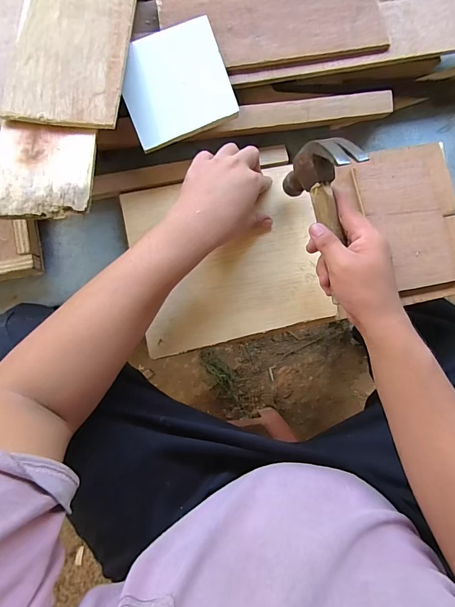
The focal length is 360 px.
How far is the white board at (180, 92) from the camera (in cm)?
45.2
